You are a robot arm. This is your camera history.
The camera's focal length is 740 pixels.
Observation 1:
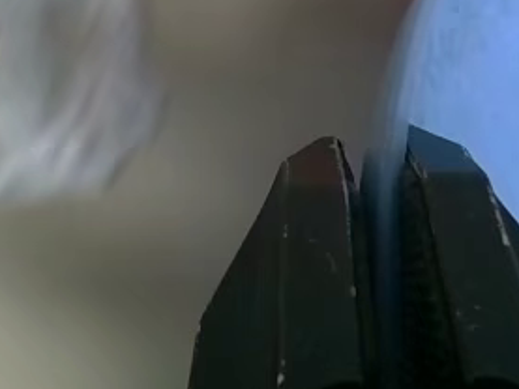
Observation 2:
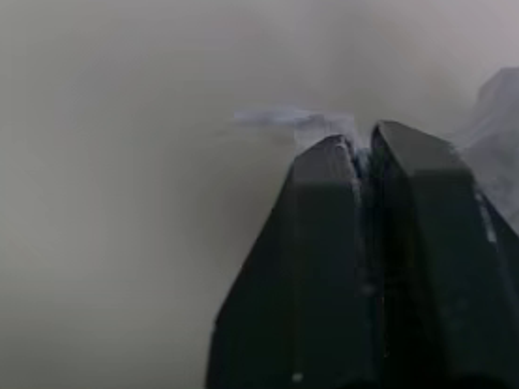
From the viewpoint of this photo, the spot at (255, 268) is 7.1 centimeters away.
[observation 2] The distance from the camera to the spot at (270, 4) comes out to 13.7 centimeters.
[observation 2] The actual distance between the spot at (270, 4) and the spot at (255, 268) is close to 7.9 centimeters.
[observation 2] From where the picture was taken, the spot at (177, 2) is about 13.2 centimeters away.
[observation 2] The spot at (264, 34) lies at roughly 13.4 centimeters from the camera.
